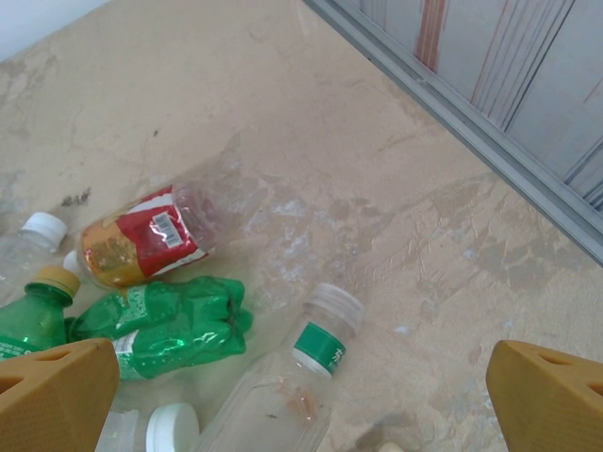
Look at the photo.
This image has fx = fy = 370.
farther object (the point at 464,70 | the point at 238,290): The point at 464,70
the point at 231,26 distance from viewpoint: 0.423 m
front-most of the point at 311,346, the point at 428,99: The point at 311,346
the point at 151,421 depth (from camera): 0.227 m
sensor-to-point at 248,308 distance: 0.288 m
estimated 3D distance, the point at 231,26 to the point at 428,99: 0.237 m
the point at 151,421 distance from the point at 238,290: 0.096 m
